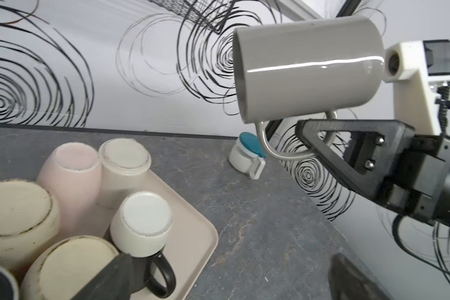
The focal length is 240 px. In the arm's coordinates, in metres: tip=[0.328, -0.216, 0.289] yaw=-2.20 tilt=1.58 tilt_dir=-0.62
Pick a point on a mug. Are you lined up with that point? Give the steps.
Mug: pixel (305, 68)
Going straight down, the gripper lands: below the picture
Gap right in the picture ≈ 0.034 m
Gap up in the picture ≈ 0.126 m
Picture right, in the arm's axes = (cos(yaw), sin(yaw)) = (cos(-2.20), sin(-2.20)) = (-0.589, -0.808)
Picture up, in the arm's axes = (-sin(yaw), cos(yaw)) = (0.808, -0.589)
Move = gap right · picture right + gap up · picture up = 0.034 · (-0.589, -0.808) + 0.126 · (0.808, -0.589) = (0.082, -0.102) m
New position = tip + move = (0.328, -0.216) + (0.082, -0.102) = (0.410, -0.318) m
Length of the move = √(0.082² + (-0.102)²) = 0.131 m
Lined up (within 0.02 m)? 0.131 ≥ 0.02, so no
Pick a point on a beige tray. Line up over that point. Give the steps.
Beige tray: pixel (194, 243)
Going straight down, the gripper lands: below the picture
Gap right in the picture ≈ 0.072 m
Gap up in the picture ≈ 0.236 m
Picture right, in the arm's axes = (cos(yaw), sin(yaw)) = (cos(-2.20), sin(-2.20)) = (-0.589, -0.808)
Picture up, in the arm's axes = (-sin(yaw), cos(yaw)) = (0.808, -0.589)
Move = gap right · picture right + gap up · picture up = 0.072 · (-0.589, -0.808) + 0.236 · (0.808, -0.589) = (0.148, -0.197) m
New position = tip + move = (0.328, -0.216) + (0.148, -0.197) = (0.476, -0.413) m
Length of the move = √(0.148² + (-0.197)²) = 0.246 m
Already lined up (within 0.02 m)? 0.246 ≥ 0.02, so no
